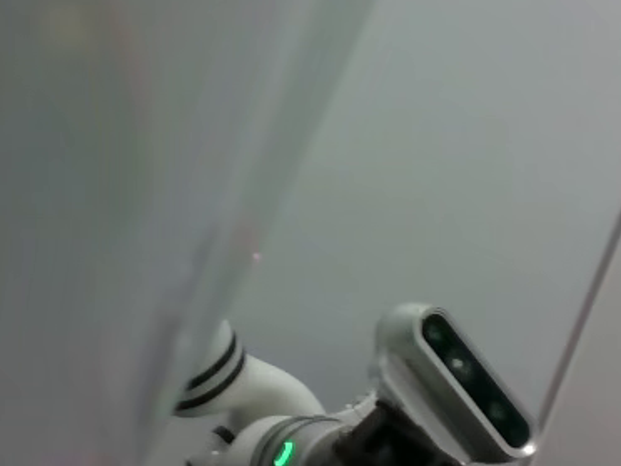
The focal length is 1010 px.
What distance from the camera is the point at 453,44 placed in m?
0.73

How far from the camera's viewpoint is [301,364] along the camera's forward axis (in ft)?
2.48

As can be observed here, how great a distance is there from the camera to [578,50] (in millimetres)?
732

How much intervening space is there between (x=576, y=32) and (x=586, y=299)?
196 millimetres

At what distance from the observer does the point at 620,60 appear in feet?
2.41

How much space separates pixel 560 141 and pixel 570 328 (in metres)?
0.14

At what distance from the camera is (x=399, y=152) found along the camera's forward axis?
2.416 feet

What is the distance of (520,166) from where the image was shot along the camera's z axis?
2.425ft

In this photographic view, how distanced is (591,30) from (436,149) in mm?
140

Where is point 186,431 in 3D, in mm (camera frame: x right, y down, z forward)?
(-94, 150, 766)

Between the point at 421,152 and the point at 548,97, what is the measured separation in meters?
0.10

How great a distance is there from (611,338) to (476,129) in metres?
0.19

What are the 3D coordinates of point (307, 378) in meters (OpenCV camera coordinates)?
(-0.002, 0.109, 0.758)

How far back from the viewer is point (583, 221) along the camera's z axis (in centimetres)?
74.5

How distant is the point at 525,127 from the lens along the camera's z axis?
0.74 m

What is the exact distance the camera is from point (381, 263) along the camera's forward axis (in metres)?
0.75

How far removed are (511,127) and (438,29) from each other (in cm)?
8.9

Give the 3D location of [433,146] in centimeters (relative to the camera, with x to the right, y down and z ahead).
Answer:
(9.0, -6.4, 73.6)
